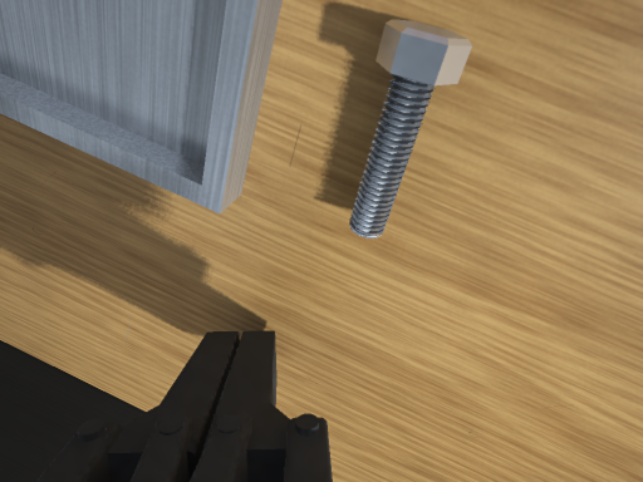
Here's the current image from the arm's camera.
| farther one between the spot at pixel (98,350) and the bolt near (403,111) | spot at pixel (98,350) |
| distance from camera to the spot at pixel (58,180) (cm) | 11.7 |
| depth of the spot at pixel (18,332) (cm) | 17.9 |
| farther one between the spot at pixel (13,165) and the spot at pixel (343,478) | spot at pixel (343,478) |
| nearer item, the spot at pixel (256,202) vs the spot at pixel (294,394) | spot at pixel (256,202) |
